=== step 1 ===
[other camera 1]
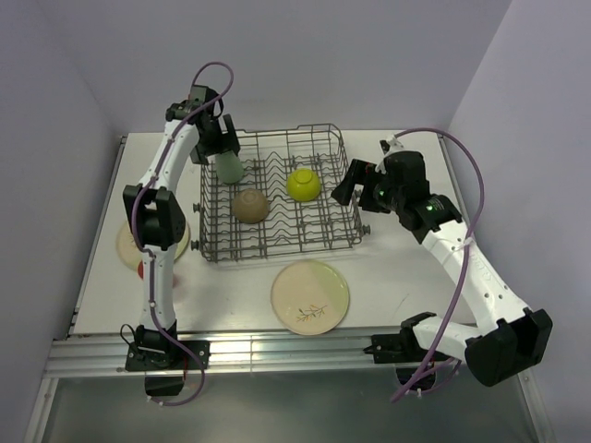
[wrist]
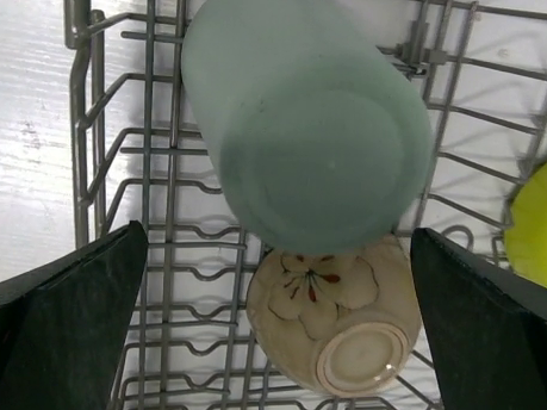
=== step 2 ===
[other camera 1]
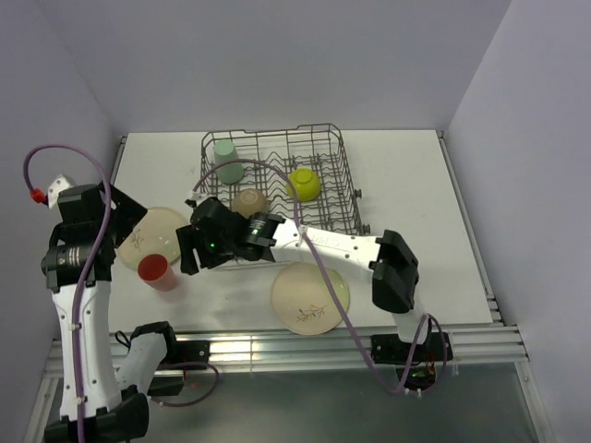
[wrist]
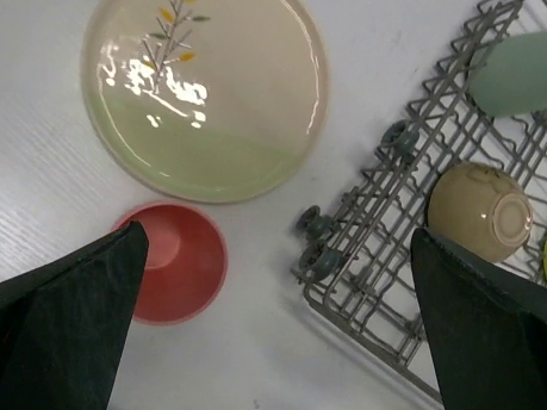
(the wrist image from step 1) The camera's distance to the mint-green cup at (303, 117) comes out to 11.8cm.
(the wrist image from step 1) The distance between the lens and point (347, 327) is 24.8cm.
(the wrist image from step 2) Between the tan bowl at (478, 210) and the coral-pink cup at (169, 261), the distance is 28.5cm.
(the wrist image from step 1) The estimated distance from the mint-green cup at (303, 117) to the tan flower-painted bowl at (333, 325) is 15.8cm.
